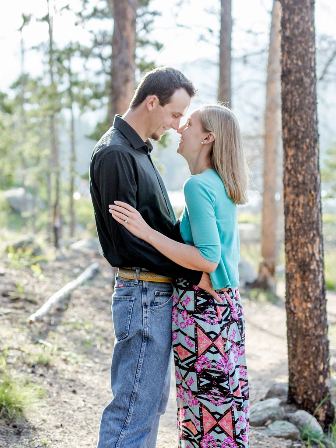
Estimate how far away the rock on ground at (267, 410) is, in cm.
478.1
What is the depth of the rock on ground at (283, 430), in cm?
455.5
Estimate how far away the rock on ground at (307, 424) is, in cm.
459.4
